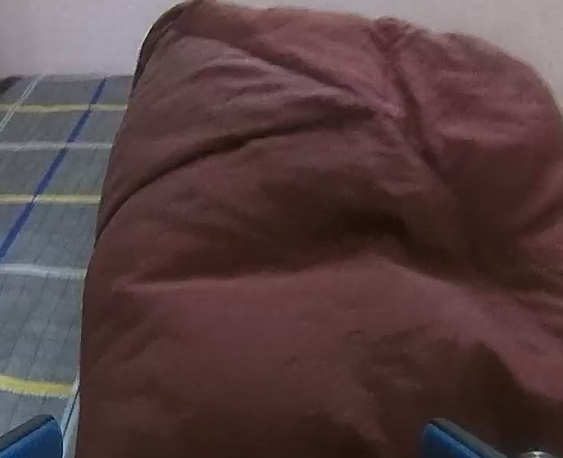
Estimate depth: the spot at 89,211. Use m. 0.432 m
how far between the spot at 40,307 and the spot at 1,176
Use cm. 20.5 cm
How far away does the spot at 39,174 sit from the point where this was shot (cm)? 48.0 cm
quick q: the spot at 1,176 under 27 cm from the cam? No
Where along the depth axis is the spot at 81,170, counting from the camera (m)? 0.488 m
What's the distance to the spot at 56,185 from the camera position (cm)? 46.4 cm
